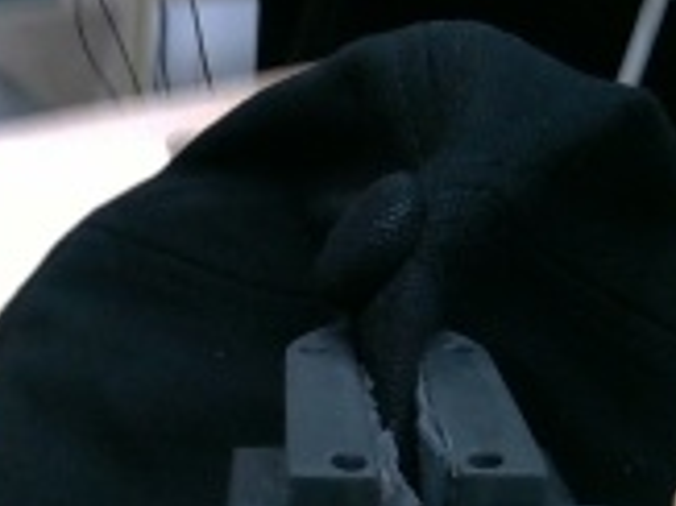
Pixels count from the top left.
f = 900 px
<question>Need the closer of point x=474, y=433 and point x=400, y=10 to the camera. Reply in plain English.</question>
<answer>The nearer one is point x=474, y=433.</answer>
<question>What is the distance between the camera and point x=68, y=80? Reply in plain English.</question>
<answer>Estimated at 73.5 in.</answer>
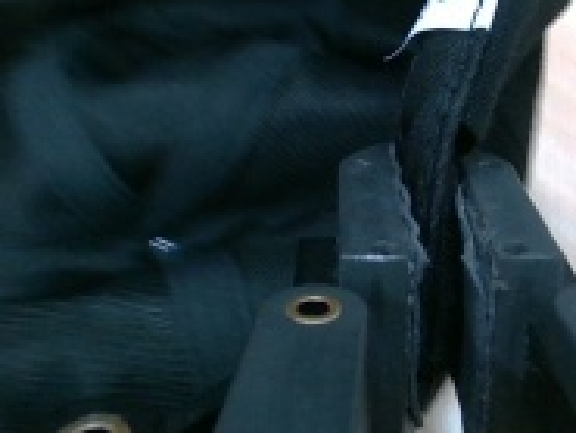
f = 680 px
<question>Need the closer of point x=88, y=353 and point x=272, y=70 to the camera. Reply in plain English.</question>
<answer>The nearer one is point x=88, y=353.</answer>
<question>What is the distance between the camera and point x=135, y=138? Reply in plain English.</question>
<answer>Estimated at 7.1 in.</answer>
